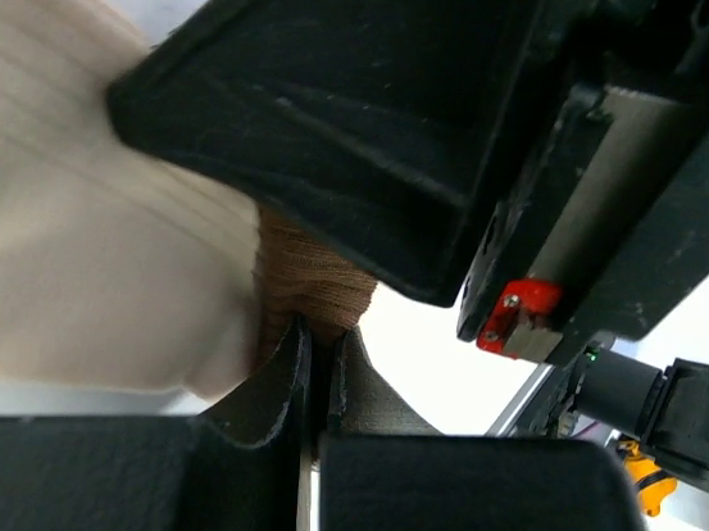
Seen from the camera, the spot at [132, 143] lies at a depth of 105 millimetres.
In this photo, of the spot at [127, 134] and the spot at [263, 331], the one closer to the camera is the spot at [127, 134].
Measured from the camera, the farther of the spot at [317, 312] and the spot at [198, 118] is the spot at [317, 312].
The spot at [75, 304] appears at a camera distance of 109 millimetres.
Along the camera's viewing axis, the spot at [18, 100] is 92 millimetres out.
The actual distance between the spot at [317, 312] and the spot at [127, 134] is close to 65 millimetres.
